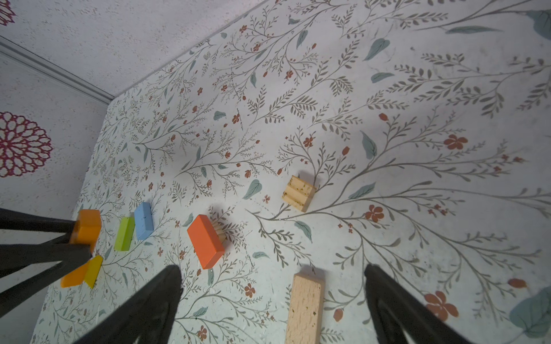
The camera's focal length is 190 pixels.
Does the grooved tan block located at (298, 193) span more than 2cm in width?
Yes.
Which direction in the image, down or up, should the grooved tan block located at (298, 193) be moved toward the long plain tan block located at (306, 307)?
Down.
